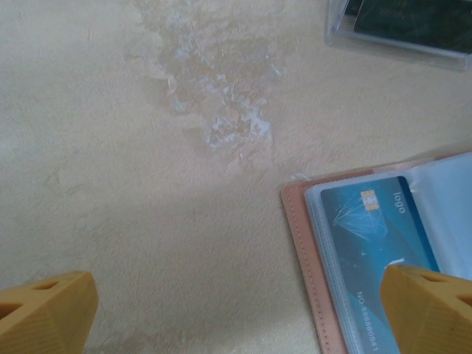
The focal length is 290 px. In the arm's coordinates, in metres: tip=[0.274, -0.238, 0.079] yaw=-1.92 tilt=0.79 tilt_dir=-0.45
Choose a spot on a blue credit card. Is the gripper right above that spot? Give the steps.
Blue credit card: at (374, 221)
Spot straight below the gripper: (223, 277)
Gap right in the picture ≈ 0.081 m
Gap up in the picture ≈ 0.029 m
Picture right, in the arm's axes = (cos(yaw), sin(yaw)) = (cos(-1.92), sin(-1.92)) = (-0.342, -0.940)
Picture up, in the arm's axes = (-sin(yaw), cos(yaw)) = (0.940, -0.342)
Move = gap right × picture right + gap up × picture up = 0.081 × (-0.342, -0.940) + 0.029 × (0.940, -0.342) = (0.000, -0.086) m
Goal = tip + move = (0.274, -0.238) + (0.000, -0.086) = (0.274, -0.324) m
Distance to move = √(0.000² + (-0.086)²) = 0.086 m
Lined up (within 0.02 m)? 0.086 ≥ 0.02, so no
